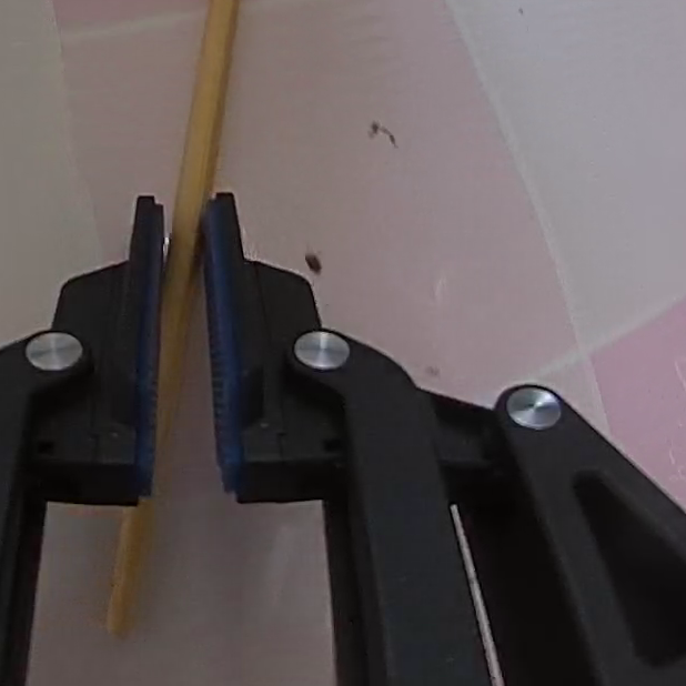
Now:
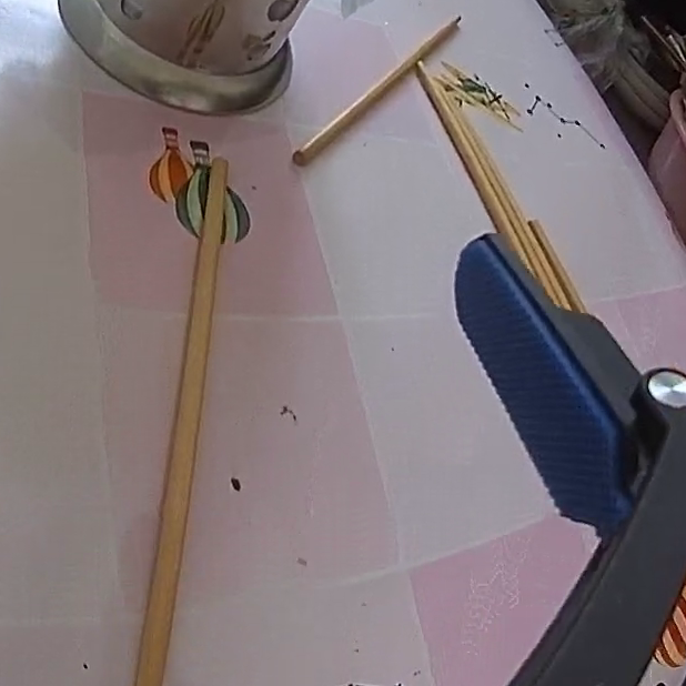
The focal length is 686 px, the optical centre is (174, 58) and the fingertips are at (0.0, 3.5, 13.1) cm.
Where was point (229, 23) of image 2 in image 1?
out of view
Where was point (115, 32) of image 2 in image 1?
out of view
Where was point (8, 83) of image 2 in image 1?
out of view
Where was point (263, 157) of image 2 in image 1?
out of view
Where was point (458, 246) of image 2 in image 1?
out of view
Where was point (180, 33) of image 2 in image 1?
out of view
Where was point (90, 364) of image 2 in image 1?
[54, 121]
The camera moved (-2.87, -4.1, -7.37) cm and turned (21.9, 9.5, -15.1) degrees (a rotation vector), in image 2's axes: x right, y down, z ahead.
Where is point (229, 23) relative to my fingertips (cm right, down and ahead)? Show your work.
In image 1: out of view, so can't triangulate
Estimated depth ≈ 28.1 cm
Right of the camera = (x - centre x) · depth / focal length = (229 - 174) · 28.1 / 686 = 2.3 cm
Down from the camera = (y - centre y) · depth / focal length = (23 - 58) · 28.1 / 686 = -1.4 cm
Offset = (right, down, depth) - fingertips = (2.3, -1.4, 28.1) - (0.0, 3.5, 13.1) = (2.3, -4.9, 15.0) cm
Would closing now pinch that exact spot? no
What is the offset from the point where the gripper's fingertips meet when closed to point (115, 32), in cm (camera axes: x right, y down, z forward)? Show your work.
In image 1: out of view, so can't triangulate
Estimated depth ≈ 29.7 cm
Right of the camera = (x - centre x) · depth / focal length = (115 - 174) · 29.7 / 686 = -2.6 cm
Down from the camera = (y - centre y) · depth / focal length = (32 - 58) · 29.7 / 686 = -1.1 cm
Offset = (right, down, depth) - fingertips = (-2.6, -1.1, 29.7) - (0.0, 3.5, 13.1) = (-2.6, -4.6, 16.6) cm
Would closing now pinch that exact spot? no
